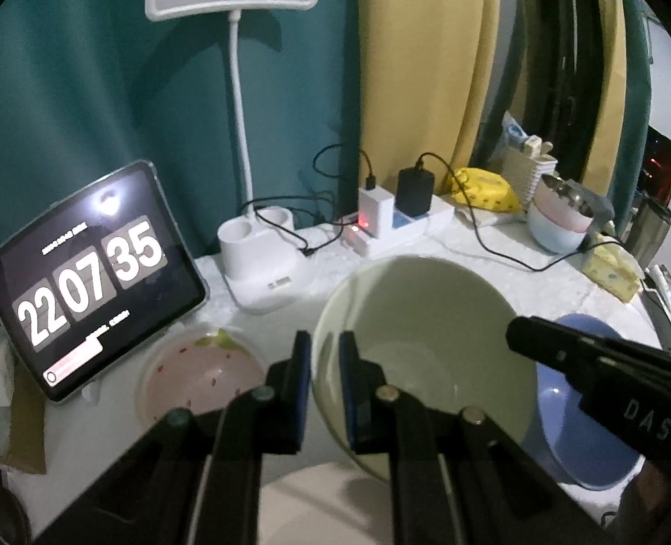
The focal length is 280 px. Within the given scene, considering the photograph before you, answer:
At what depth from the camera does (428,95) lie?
0.320 meters

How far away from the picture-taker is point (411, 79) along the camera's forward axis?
29.4 centimetres

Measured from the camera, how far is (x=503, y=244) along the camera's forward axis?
0.397m

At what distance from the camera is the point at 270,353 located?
0.265 metres

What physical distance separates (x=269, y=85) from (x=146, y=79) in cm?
13.9

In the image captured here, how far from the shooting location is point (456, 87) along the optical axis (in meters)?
0.321

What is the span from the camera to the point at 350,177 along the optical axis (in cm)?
40.3

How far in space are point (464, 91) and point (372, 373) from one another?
17.13 inches

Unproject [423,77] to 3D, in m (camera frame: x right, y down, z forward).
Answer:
(0.122, -0.260, 0.296)

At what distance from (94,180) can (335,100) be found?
322 mm

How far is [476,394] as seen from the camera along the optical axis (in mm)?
140

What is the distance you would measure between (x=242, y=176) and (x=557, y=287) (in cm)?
46.0

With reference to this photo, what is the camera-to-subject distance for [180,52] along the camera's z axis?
175 millimetres

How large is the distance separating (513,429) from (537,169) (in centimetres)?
50.7

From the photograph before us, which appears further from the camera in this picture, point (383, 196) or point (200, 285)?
point (383, 196)

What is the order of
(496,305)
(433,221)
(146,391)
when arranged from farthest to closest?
(433,221) > (146,391) > (496,305)

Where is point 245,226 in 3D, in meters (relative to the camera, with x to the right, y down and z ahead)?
(-0.104, -0.054, 0.308)

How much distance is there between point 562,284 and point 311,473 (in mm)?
420

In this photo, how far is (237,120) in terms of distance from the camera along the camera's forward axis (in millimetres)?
232

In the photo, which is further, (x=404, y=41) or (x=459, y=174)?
(x=459, y=174)

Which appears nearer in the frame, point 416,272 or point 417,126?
point 416,272

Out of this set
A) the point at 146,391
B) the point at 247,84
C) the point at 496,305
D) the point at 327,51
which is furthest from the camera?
the point at 327,51

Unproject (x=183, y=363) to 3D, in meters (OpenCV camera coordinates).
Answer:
(-0.135, 0.082, 0.215)
